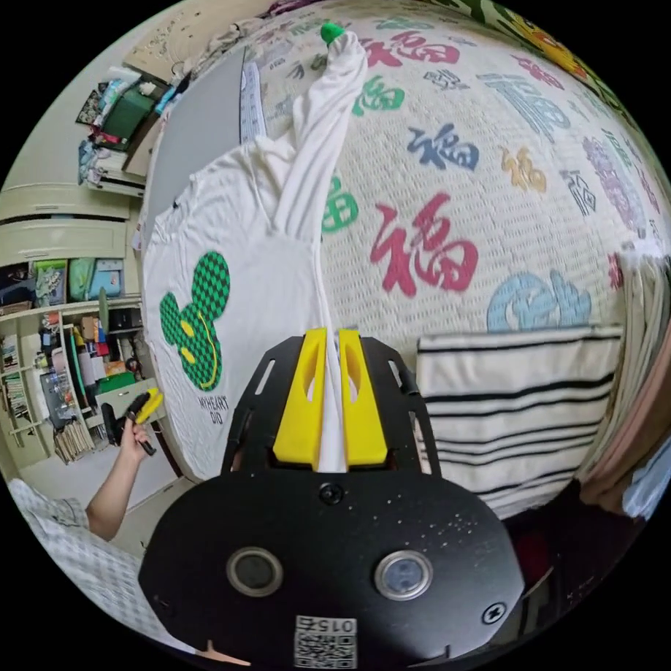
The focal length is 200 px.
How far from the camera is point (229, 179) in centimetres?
24.2

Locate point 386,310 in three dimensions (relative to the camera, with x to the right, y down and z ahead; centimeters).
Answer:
(5.1, -2.5, 20.0)

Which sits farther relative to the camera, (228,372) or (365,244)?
(228,372)

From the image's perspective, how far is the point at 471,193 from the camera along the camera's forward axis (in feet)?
0.474

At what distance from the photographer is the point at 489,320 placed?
0.529 ft

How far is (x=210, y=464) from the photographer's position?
0.368 metres

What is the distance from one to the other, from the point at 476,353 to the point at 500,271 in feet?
0.264

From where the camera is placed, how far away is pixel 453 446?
176 millimetres

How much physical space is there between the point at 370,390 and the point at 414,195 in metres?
0.194

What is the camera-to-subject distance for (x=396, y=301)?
7.65 inches

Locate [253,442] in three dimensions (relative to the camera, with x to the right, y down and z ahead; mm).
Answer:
(-27, 36, 60)

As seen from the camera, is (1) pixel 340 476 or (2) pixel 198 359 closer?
(1) pixel 340 476

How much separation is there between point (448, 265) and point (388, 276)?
59 millimetres

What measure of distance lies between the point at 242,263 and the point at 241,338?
4.05 inches

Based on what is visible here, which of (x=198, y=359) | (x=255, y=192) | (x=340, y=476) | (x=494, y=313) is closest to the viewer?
(x=340, y=476)

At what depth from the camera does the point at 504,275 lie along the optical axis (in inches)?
5.85

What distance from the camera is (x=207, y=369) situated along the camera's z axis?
0.308 meters

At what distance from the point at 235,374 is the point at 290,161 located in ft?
1.020

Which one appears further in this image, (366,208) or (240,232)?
(240,232)

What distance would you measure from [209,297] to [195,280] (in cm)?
5.0

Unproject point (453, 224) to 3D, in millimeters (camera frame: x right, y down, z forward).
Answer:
(111, -105, 160)

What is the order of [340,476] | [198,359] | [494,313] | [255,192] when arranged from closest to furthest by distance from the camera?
[340,476], [494,313], [255,192], [198,359]

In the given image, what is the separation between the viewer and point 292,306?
0.772ft
